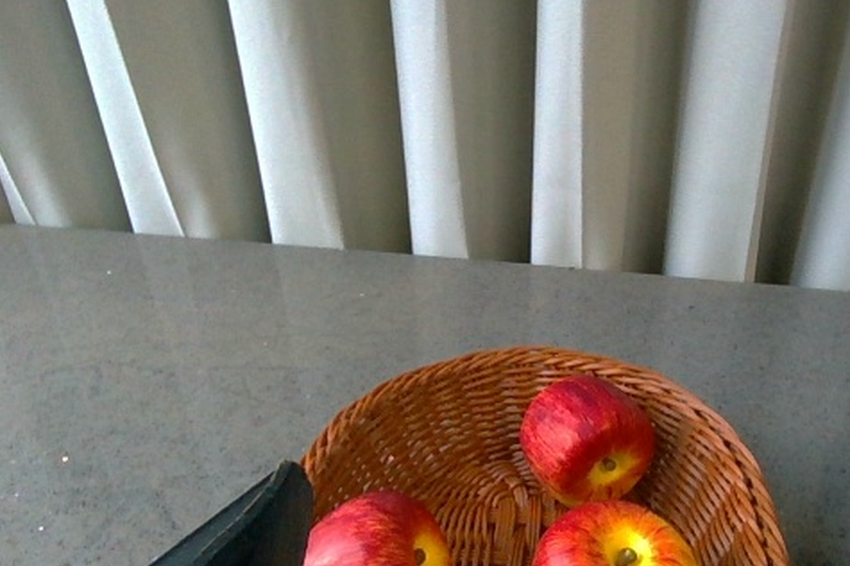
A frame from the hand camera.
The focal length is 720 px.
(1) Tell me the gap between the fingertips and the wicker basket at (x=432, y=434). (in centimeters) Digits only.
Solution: 33.6
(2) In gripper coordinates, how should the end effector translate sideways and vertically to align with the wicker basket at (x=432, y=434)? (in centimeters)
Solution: left 6.6; down 19.5
